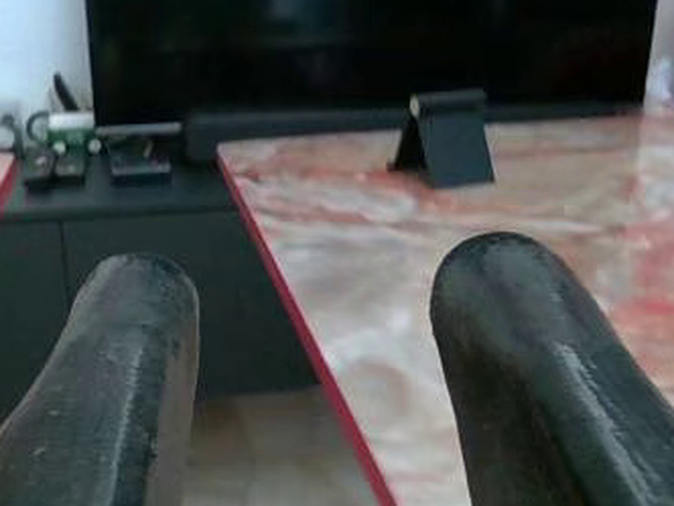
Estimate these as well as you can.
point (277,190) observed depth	743 millimetres.
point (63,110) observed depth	1476 millimetres.
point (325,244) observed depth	603 millimetres.
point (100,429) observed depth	64 millimetres.
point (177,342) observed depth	84 millimetres.
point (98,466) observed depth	60 millimetres.
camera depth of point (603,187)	743 millimetres.
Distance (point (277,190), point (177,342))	663 millimetres.
